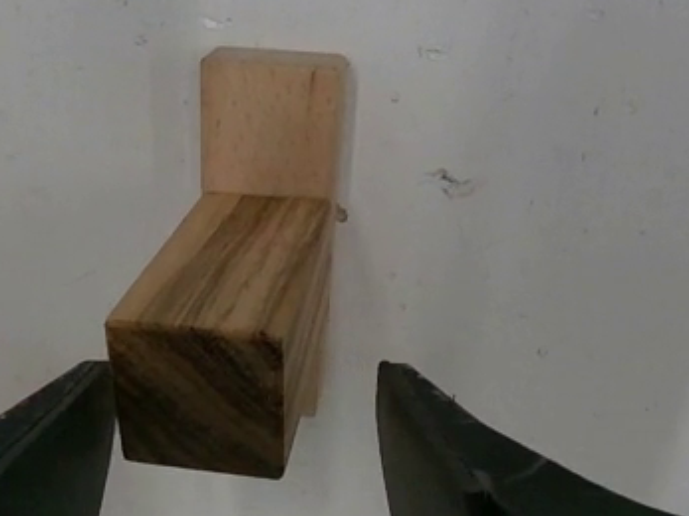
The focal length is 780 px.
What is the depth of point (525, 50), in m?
0.161
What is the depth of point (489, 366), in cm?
19.9
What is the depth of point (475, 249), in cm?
18.4
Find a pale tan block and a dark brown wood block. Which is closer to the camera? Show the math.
Pale tan block: pixel (273, 122), depth ≈ 16.6 cm
Dark brown wood block: pixel (205, 384), depth ≈ 12.6 cm
Depths: 12.6 < 16.6
Closer to the camera: dark brown wood block
